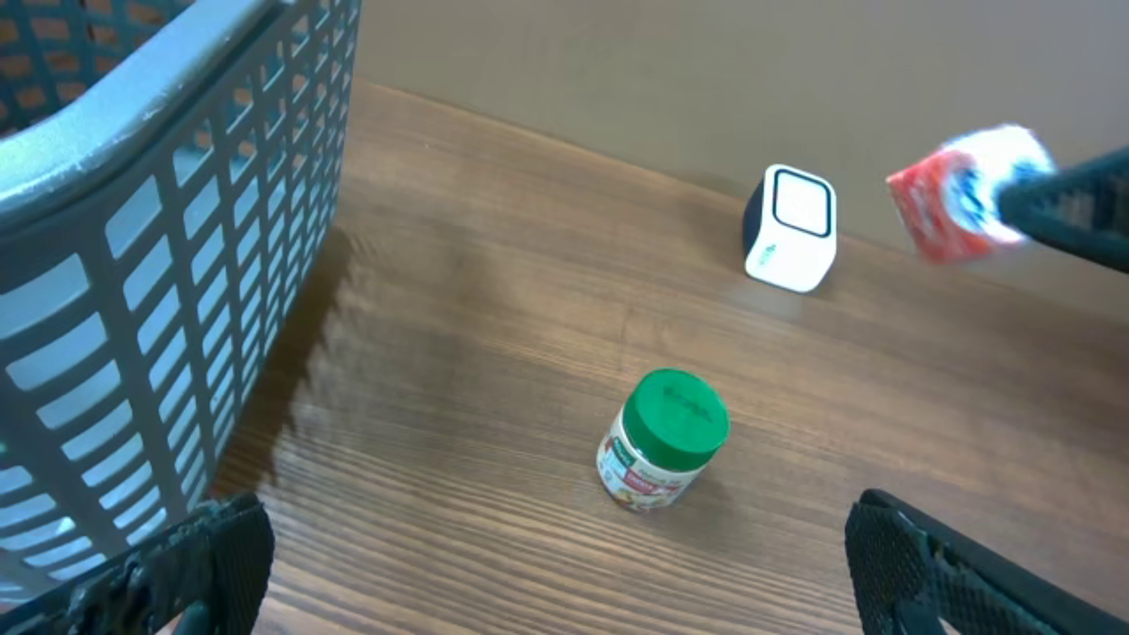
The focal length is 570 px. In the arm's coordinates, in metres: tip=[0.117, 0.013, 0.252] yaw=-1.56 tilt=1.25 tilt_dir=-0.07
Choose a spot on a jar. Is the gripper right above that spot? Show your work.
Jar: at (667, 433)
Going straight down, the gripper lands: below the picture
Error right in the picture: about 0.117 m
Error up in the picture: about 0.157 m
Picture right, in the arm's axes = (cos(yaw), sin(yaw)) = (cos(-1.56), sin(-1.56)) = (0.011, -1.000)
Picture up, in the arm's axes = (-sin(yaw), cos(yaw)) = (1.000, 0.011)
Move = error right * picture right + error up * picture up = 0.117 * (0.011, -1.000) + 0.157 * (1.000, 0.011) = (0.158, -0.115) m
Goal = tip + move = (0.117, 0.013) + (0.158, -0.115) = (0.275, -0.102) m
Length of the move = sqrt(0.158^2 + (-0.115)^2) = 0.195 m
Lined up (within 0.02 m)? 0.195 >= 0.02, so no
